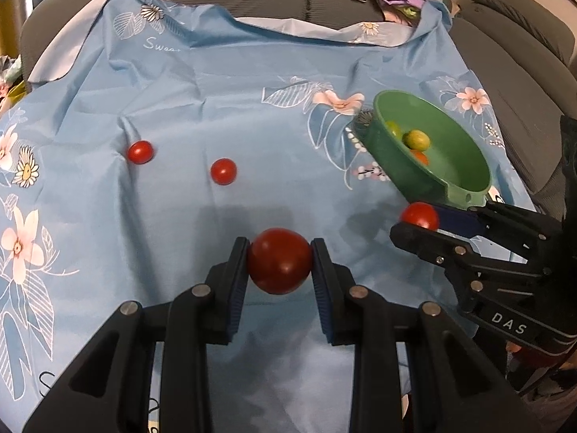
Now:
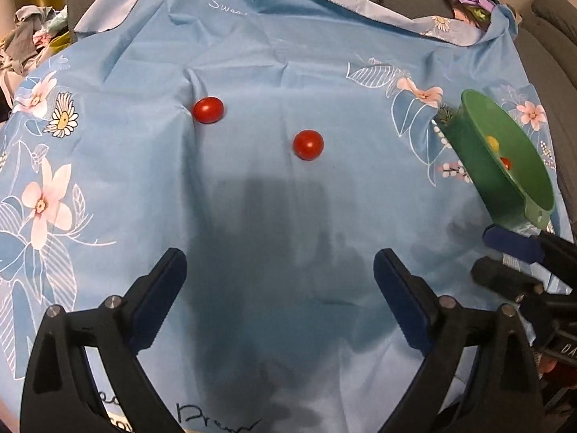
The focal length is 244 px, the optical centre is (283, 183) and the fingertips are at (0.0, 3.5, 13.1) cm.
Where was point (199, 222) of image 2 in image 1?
[137, 249]
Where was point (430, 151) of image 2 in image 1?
[346, 157]
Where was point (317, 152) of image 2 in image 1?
[232, 177]
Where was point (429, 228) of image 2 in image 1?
[347, 228]
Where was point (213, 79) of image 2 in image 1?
[144, 123]
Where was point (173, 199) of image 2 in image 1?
[115, 231]
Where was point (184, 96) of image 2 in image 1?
[118, 143]
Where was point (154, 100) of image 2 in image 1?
[96, 149]
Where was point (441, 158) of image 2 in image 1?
[357, 162]
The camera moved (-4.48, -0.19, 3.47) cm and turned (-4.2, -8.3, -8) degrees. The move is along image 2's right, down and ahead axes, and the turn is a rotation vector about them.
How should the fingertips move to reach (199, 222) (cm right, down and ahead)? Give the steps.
Same point in image 1: (137, 249)
Lens distortion: too large to triangulate
Depth ≈ 16.0 cm
Right of the camera ≈ -5.8 cm
Down from the camera ≈ 2.7 cm
Offset = (right, down, depth) − fingertips = (-5.8, 2.7, 16.0) − (0.0, 3.5, 13.1) = (-5.8, -0.8, 2.9) cm
Would closing now pinch that exact spot? no
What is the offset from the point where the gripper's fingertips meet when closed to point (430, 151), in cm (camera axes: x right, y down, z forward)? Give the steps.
Same point in image 1: (346, 157)
Lens distortion: too large to triangulate
Depth ≈ 24.9 cm
Right of the camera ≈ 17.4 cm
Down from the camera ≈ -3.9 cm
Offset = (right, down, depth) − fingertips = (17.4, -3.9, 24.9) − (0.0, 3.5, 13.1) = (17.4, -7.4, 11.8) cm
Would closing now pinch that exact spot? no
